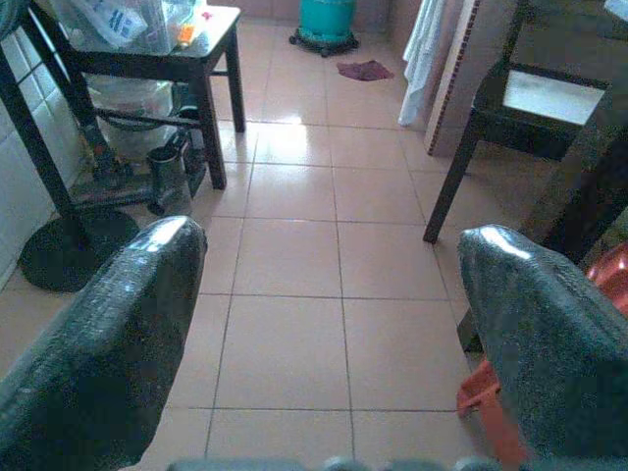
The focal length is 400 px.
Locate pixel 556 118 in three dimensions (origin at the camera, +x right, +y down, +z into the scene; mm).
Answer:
(523, -242, 861)

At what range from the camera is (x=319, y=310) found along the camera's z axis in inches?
38.78

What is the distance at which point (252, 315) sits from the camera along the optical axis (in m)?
0.965

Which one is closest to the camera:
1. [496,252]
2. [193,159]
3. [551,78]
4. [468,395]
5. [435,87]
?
[496,252]

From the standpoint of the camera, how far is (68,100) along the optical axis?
1.052 m

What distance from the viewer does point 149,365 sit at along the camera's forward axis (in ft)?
0.225

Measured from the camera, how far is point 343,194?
1.292m

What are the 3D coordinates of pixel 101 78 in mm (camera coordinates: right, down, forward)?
(-575, -409, 1074)

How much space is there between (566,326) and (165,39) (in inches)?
42.00

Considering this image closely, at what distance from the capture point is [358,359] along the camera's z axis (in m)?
0.904

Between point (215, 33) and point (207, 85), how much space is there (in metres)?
0.160

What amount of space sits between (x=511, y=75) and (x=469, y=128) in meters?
0.245

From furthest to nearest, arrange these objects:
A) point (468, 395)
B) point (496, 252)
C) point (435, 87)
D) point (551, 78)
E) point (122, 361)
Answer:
1. point (435, 87)
2. point (551, 78)
3. point (468, 395)
4. point (496, 252)
5. point (122, 361)

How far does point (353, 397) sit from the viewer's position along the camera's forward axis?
84.6 centimetres

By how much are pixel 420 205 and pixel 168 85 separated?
86.8cm

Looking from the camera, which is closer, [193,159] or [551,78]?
[551,78]

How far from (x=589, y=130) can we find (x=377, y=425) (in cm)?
64.7

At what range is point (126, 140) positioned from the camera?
47.04 inches

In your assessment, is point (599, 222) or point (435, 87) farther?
point (435, 87)

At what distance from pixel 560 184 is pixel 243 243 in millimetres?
778

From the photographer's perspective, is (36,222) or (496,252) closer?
(496,252)

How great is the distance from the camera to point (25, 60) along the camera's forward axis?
99.8 cm

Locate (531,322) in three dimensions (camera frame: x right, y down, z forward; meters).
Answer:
(0.039, 0.017, 0.072)
